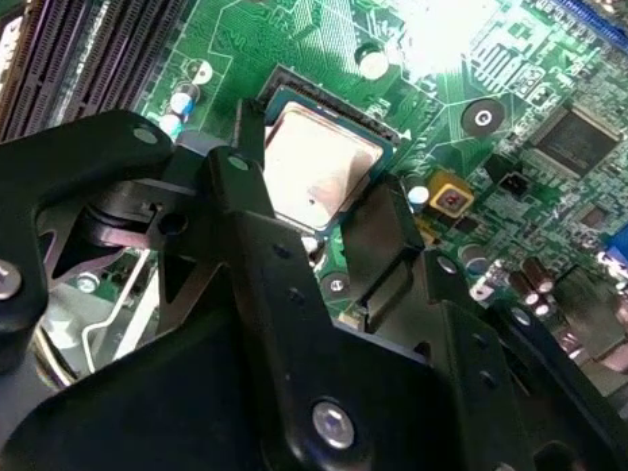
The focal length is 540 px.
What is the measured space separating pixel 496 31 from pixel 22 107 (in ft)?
0.426

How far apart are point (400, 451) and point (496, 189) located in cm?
11.5

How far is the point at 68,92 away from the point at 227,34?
0.154ft

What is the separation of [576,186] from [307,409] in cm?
14.1

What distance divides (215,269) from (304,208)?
72 mm

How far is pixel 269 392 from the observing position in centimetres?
6.6

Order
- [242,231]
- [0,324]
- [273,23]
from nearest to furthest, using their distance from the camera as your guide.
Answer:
[0,324] < [242,231] < [273,23]

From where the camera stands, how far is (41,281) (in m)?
0.066

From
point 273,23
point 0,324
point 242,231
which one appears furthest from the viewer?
point 273,23

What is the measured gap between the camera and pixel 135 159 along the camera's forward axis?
0.096 metres

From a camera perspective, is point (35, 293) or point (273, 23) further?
point (273, 23)

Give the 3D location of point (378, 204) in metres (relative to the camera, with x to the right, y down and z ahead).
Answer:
(0.018, -0.009, 0.149)

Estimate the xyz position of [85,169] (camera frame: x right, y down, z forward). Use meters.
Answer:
(-0.038, -0.011, 0.087)

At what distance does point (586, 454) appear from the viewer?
10.0 centimetres

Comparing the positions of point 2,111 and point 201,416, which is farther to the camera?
point 2,111

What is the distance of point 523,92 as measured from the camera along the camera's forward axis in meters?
0.152

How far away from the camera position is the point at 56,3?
12.3 centimetres

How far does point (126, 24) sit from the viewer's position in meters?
0.130

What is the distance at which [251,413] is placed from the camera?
2.67 inches

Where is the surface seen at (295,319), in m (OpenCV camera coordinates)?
(-0.003, 0.012, 0.077)

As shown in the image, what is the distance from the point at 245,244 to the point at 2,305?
0.120ft

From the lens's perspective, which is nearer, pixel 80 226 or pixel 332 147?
pixel 80 226

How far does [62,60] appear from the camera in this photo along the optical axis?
13.2 centimetres
